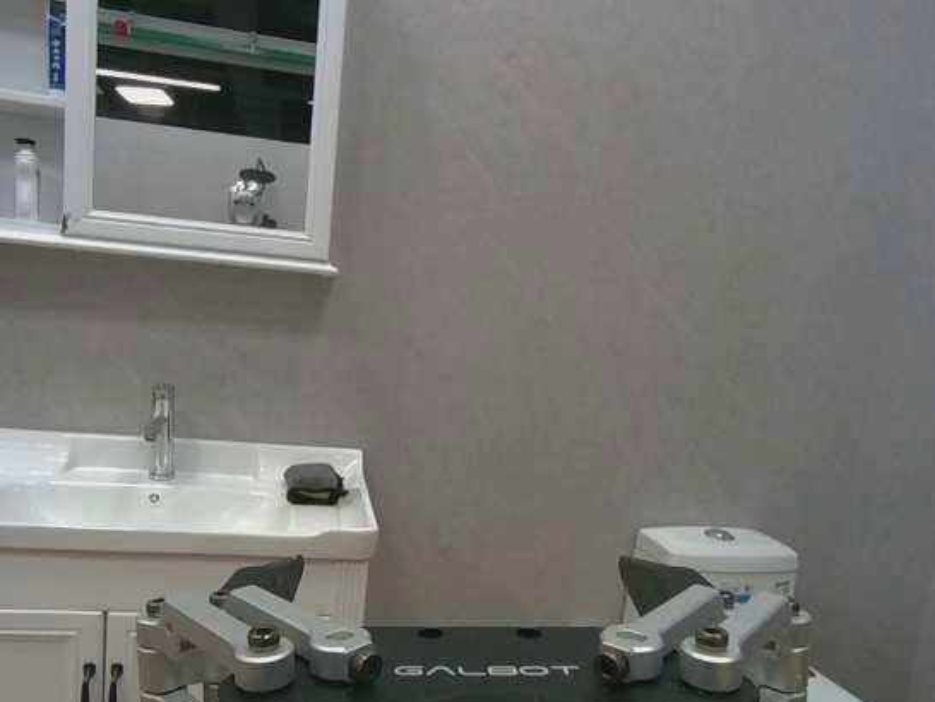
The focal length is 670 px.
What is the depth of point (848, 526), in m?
1.70
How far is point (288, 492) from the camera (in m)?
1.22
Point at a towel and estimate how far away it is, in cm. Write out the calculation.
Location: (315, 483)
Endpoints: (285, 484), (343, 484)
Size in the image = 343 - 285 = 58 px
Real size ≈ 10.7 cm
Distance from the camera = focal length * real size / size in the image = 670 * 10.7 / 58 = 123.6 cm
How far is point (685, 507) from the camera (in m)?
1.61
